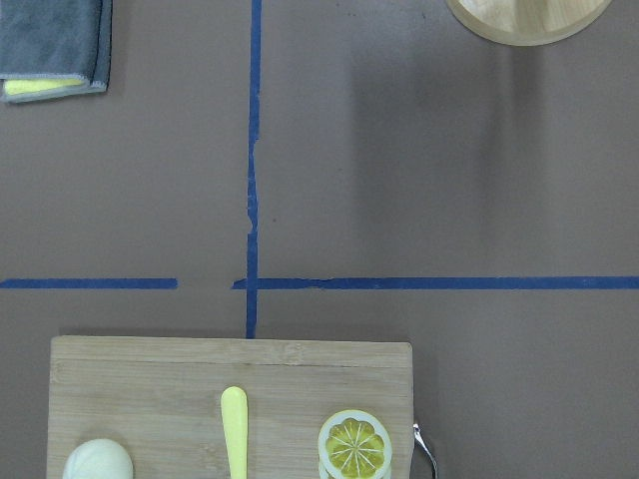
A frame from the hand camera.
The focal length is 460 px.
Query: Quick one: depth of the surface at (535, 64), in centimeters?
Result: around 39 cm
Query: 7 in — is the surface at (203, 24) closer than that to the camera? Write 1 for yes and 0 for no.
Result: 0
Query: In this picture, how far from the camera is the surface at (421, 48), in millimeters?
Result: around 404 mm
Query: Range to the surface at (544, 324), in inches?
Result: around 15 in
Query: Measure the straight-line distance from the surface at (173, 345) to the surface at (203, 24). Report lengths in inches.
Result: around 12 in
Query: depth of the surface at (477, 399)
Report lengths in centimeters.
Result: around 38 cm
